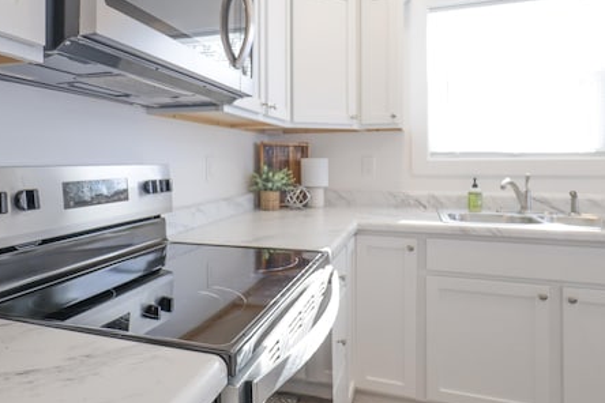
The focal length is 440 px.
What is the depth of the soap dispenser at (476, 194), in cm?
227.3
